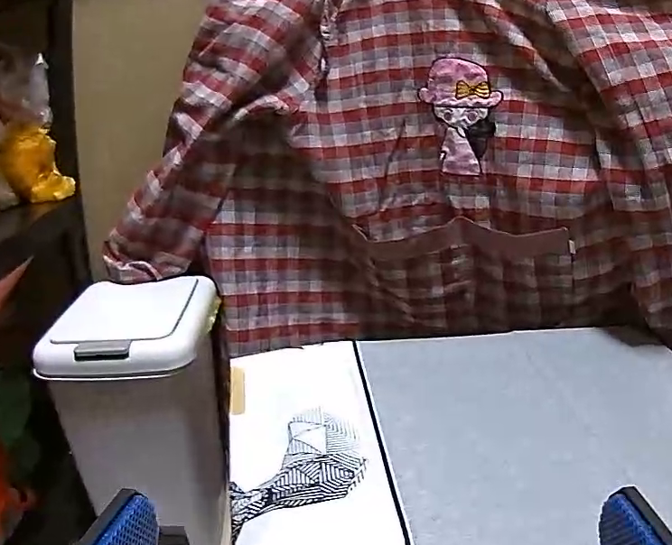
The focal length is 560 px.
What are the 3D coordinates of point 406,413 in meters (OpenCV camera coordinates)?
(0.062, 0.126, 0.484)

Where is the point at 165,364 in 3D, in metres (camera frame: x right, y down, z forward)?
(-0.174, 0.090, 0.540)

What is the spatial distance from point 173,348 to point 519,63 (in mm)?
514

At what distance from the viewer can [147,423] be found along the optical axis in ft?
1.886

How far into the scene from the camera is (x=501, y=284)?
0.702 m

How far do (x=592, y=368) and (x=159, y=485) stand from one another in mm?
526

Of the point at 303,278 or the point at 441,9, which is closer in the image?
the point at 441,9

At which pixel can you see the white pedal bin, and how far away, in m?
(127, 380), 0.543 m

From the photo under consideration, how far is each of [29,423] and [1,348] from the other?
133mm

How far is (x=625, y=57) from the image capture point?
493mm

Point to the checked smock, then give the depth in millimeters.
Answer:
(471, 154), 673 millimeters

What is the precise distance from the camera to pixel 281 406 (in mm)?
498

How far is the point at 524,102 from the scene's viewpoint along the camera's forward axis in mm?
617

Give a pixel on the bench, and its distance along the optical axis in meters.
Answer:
[561,515], 0.349 meters

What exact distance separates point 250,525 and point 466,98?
0.539 meters

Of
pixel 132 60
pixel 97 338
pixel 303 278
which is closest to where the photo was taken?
pixel 97 338

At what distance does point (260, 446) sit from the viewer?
45.4 cm

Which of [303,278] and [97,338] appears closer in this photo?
[97,338]

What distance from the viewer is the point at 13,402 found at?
0.681 metres

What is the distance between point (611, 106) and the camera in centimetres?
51.2
